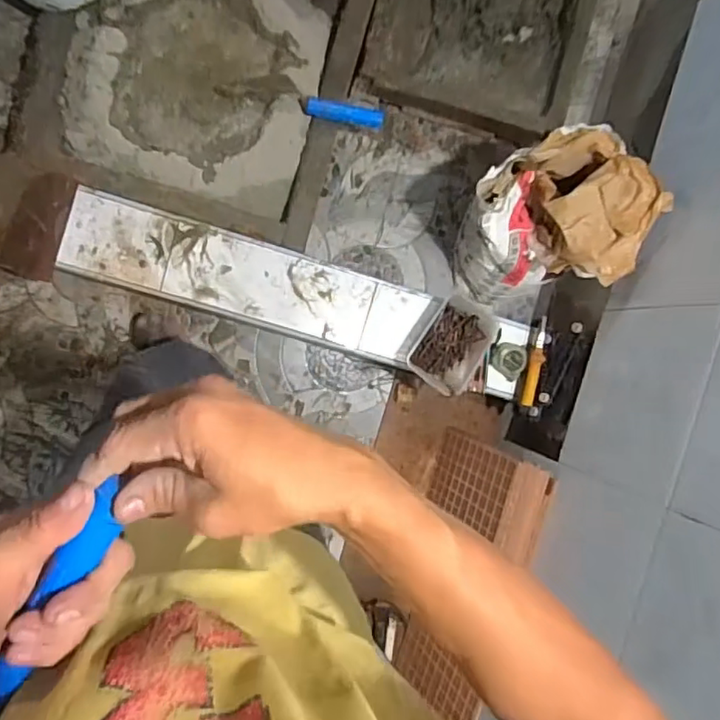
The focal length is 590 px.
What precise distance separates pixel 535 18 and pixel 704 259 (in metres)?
0.673

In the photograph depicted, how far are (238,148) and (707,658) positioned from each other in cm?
110.2

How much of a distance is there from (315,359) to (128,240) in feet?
1.523

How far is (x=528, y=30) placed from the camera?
1.244 metres

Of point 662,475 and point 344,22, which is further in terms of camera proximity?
point 344,22

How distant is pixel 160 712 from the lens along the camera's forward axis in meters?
0.276

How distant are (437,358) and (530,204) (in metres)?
0.324

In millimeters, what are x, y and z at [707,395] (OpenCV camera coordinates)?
(470, 49, 831)

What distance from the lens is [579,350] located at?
113.2 centimetres

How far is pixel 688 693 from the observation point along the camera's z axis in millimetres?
708

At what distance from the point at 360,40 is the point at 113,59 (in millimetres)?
471

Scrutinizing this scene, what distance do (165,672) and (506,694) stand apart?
18.7cm

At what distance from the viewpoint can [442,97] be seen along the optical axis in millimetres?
1244

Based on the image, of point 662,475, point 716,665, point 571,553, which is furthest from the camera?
point 571,553

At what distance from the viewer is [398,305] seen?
45.54 inches

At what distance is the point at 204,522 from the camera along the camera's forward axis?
285 mm

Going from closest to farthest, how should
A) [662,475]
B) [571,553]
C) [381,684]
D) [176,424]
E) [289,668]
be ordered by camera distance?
[176,424], [289,668], [381,684], [662,475], [571,553]

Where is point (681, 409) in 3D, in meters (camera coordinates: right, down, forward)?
(0.455, 0.072, 0.867)

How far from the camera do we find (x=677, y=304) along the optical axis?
0.940m

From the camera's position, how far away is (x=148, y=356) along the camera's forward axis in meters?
1.060

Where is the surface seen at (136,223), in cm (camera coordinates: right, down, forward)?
(-42.0, -25.4, 107.9)

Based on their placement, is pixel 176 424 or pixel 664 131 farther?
pixel 664 131
